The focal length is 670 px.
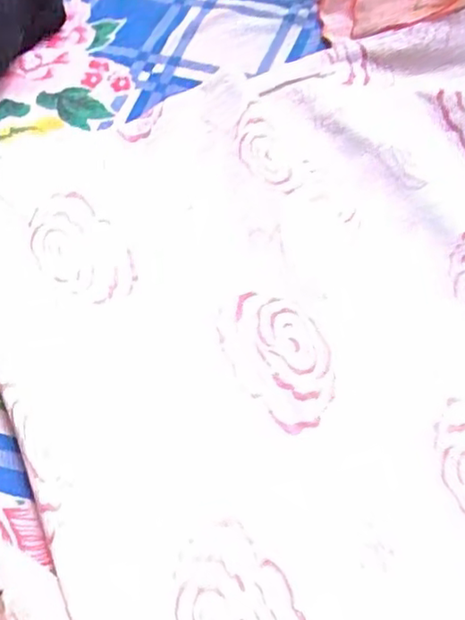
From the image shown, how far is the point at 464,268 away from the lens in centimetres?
50.1

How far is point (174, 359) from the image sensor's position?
44.7 cm

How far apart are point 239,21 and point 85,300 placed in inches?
12.60

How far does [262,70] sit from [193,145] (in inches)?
4.52

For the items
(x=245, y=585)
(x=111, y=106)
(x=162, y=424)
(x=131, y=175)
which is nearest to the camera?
(x=245, y=585)

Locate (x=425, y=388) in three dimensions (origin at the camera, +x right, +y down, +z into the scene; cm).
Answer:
(12.3, 5.0, 44.2)

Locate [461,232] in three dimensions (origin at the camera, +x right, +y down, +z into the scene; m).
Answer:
(0.170, -0.058, 0.513)

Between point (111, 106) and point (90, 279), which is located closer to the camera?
point (90, 279)

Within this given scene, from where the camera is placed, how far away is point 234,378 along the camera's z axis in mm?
444

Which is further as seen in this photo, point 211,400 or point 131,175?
point 131,175

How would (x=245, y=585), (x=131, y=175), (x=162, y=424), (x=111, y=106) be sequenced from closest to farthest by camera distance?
(x=245, y=585) → (x=162, y=424) → (x=131, y=175) → (x=111, y=106)

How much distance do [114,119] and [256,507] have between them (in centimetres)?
33.5

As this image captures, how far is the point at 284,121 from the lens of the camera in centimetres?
54.2

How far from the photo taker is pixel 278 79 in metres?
0.571

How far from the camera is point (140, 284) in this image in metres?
0.474

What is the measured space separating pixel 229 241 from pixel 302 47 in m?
0.219

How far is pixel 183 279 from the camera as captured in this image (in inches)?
18.83

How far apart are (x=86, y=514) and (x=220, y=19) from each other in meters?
0.456

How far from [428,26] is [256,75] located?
16.7 centimetres

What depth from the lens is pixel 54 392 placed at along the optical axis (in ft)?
1.392

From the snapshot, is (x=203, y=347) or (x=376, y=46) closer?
(x=203, y=347)

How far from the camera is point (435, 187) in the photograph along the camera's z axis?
1.722ft

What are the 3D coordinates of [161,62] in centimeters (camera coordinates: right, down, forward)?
(-6.3, -22.0, 58.8)
